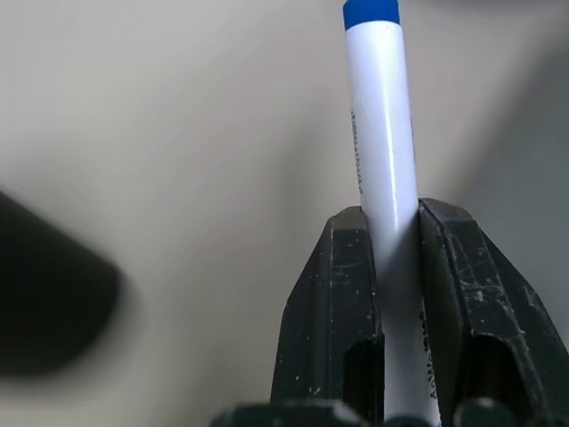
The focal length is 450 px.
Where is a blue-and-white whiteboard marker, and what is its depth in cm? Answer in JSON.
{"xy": [374, 35], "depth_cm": 9.5}
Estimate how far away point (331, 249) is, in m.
0.077
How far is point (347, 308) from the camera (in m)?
0.064
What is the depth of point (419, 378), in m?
0.088
